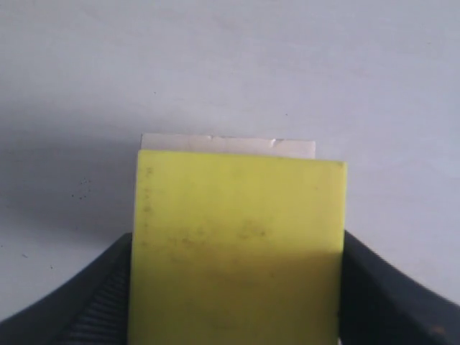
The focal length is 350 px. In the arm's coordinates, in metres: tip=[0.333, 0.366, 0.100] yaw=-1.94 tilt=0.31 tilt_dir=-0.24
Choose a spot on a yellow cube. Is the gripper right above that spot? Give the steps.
Yellow cube: pixel (237, 245)
Spot straight below the gripper: (233, 258)
Offset right in the picture: about 0.001 m
Offset up in the picture: about 0.010 m
Picture right, in the arm's axes = (cos(yaw), sin(yaw)) = (cos(-1.94), sin(-1.94)) = (-0.361, -0.933)
Picture up, in the arm's axes = (-sin(yaw), cos(yaw)) = (0.933, -0.361)
Move = offset right * picture right + offset up * picture up = 0.001 * (-0.361, -0.933) + 0.010 * (0.933, -0.361) = (0.009, -0.005) m
Goal = tip + move = (0.333, 0.366) + (0.009, -0.005) = (0.342, 0.361) m
Length of the move = sqrt(0.009^2 + (-0.005)^2) = 0.010 m
Lined up (within 0.02 m)? 0.010 < 0.02, so yes
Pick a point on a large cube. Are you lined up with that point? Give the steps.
Large cube: pixel (226, 146)
Spot straight below the gripper: (233, 258)
Offset right in the picture: about -0.004 m
Offset up in the picture: about 0.037 m
Picture right, in the arm's axes = (cos(yaw), sin(yaw)) = (cos(-1.94), sin(-1.94)) = (-0.361, -0.933)
Picture up, in the arm's axes = (-sin(yaw), cos(yaw)) = (0.933, -0.361)
Move = offset right * picture right + offset up * picture up = -0.004 * (-0.361, -0.933) + 0.037 * (0.933, -0.361) = (0.036, -0.010) m
Goal = tip + move = (0.333, 0.366) + (0.036, -0.010) = (0.369, 0.356) m
Length of the move = sqrt(0.036^2 + (-0.010)^2) = 0.037 m
Lined up (within 0.02 m)? 0.037 >= 0.02, so no
